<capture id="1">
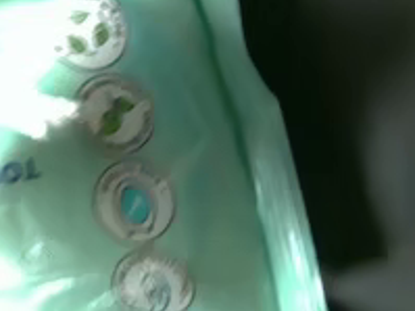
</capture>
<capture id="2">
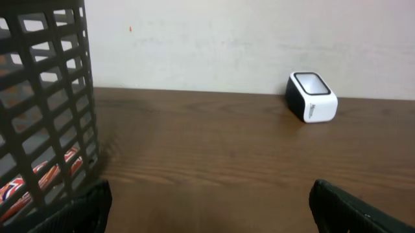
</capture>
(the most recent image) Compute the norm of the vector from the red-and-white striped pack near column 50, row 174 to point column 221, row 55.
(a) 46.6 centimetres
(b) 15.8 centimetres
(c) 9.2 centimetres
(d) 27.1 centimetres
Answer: (a) 46.6 centimetres
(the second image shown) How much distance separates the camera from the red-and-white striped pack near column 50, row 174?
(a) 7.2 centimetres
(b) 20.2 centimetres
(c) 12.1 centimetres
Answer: (b) 20.2 centimetres
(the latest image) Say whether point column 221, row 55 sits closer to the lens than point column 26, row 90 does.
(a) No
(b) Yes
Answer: (a) No
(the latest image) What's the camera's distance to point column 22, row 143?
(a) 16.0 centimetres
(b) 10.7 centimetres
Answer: (a) 16.0 centimetres
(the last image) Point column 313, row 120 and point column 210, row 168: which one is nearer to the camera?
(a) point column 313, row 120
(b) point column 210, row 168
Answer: (b) point column 210, row 168
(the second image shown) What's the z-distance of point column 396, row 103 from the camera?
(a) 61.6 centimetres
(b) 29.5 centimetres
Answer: (a) 61.6 centimetres
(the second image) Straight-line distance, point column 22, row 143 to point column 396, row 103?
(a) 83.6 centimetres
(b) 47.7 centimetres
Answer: (a) 83.6 centimetres
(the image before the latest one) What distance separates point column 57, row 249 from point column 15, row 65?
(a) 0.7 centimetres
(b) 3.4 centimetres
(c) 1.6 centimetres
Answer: (b) 3.4 centimetres
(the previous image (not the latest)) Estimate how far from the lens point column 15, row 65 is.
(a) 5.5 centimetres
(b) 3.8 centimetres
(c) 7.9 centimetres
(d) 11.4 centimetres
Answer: (d) 11.4 centimetres
